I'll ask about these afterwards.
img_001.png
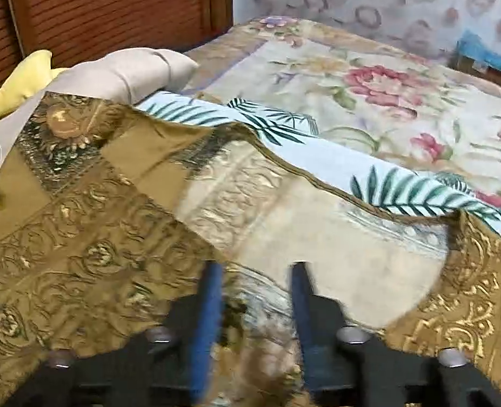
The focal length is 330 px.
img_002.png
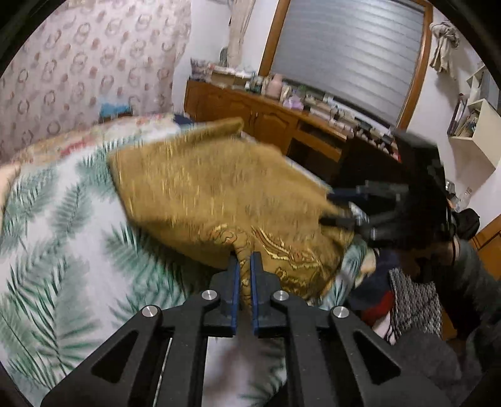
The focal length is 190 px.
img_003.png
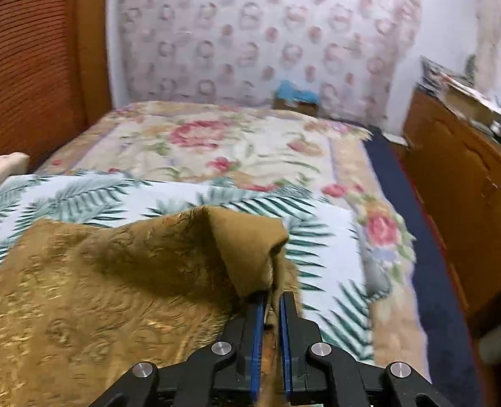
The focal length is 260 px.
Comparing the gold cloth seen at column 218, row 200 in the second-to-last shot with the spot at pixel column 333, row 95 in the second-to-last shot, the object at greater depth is the spot at pixel column 333, row 95 in the second-to-last shot.
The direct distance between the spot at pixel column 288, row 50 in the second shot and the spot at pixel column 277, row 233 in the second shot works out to 202.2 cm.
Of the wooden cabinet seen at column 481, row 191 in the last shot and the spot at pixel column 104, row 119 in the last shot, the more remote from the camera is the spot at pixel column 104, row 119 in the last shot.
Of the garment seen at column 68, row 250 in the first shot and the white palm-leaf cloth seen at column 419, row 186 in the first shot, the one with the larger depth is the white palm-leaf cloth.
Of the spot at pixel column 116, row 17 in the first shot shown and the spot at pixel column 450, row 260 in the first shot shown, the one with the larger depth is the spot at pixel column 116, row 17 in the first shot shown.
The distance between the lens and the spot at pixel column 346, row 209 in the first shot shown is 21.4 cm.
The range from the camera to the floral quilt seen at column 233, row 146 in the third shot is 98.9 cm.
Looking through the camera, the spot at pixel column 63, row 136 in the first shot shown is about 24.5 cm away.
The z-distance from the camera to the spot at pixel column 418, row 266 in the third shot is 55.7 cm.
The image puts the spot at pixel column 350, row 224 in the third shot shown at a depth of 30.4 cm.
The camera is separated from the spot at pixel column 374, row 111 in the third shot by 169.5 cm.
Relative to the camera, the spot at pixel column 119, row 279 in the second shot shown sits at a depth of 14.9 cm.
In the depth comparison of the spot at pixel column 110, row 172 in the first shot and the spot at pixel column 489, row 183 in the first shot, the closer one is the spot at pixel column 110, row 172 in the first shot.
